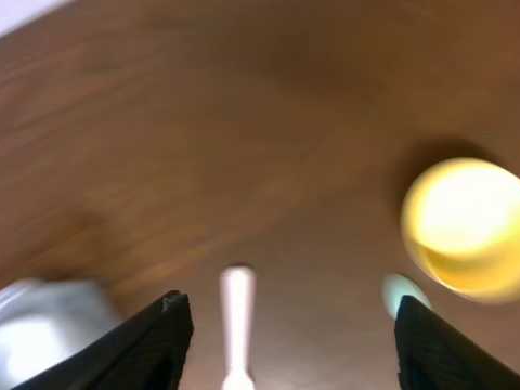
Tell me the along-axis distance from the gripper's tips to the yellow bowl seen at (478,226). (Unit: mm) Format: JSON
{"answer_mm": 237}
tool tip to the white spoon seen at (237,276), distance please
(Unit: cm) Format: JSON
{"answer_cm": 27.7}
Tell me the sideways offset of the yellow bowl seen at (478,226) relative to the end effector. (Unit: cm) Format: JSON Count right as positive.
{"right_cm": 19.0}
